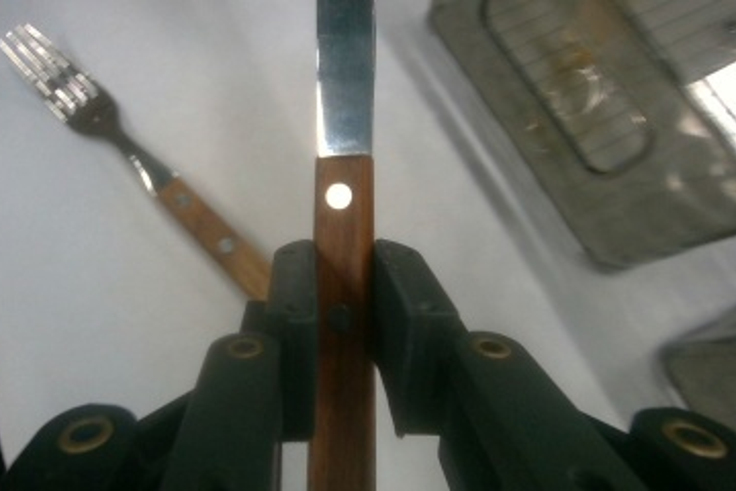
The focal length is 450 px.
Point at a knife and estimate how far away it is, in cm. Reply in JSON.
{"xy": [342, 444], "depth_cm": 8.3}
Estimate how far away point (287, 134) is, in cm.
20.2
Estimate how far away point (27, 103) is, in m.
0.21
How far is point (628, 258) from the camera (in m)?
0.16
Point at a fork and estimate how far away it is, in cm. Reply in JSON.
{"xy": [76, 99], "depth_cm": 20.7}
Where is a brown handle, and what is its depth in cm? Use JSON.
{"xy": [223, 244], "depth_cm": 17.6}
